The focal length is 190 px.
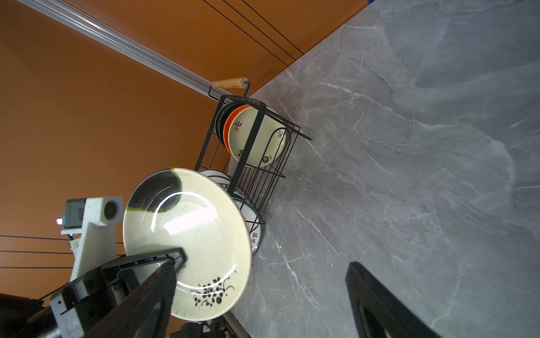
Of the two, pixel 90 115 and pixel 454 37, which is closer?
pixel 454 37

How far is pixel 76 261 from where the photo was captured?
0.20m

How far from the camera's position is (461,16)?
0.26 m

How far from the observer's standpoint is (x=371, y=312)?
7.6cm

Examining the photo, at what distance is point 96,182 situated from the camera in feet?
2.02

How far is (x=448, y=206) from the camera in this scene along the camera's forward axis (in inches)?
8.82

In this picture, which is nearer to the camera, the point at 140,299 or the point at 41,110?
the point at 140,299

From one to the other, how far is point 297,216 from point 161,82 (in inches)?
28.09

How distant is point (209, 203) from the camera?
0.19m

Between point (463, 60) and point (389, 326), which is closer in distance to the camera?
point (389, 326)

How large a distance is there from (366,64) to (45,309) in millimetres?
574

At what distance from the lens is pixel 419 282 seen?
22.7 cm

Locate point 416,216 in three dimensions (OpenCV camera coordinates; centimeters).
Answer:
(19.9, 6.4, 24.6)

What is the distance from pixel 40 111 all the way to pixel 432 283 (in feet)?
3.12

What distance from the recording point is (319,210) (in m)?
0.37

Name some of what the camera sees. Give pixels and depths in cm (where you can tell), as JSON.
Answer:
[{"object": "dish rack", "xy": [256, 134]}, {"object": "cream plate", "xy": [190, 234], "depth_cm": 20.7}]

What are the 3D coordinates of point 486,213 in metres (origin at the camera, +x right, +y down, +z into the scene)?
(0.235, 0.049, 0.199)

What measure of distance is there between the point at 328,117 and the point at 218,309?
1.230ft
